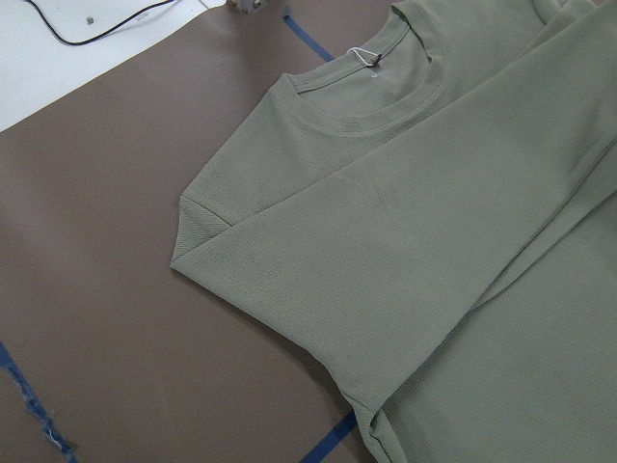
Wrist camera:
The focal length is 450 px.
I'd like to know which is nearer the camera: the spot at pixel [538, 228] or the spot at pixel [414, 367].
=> The spot at pixel [414, 367]
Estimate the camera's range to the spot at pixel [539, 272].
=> 38.4 centimeters
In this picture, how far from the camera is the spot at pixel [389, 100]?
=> 45.5 centimeters
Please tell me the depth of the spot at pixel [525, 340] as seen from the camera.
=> 36.0 centimeters
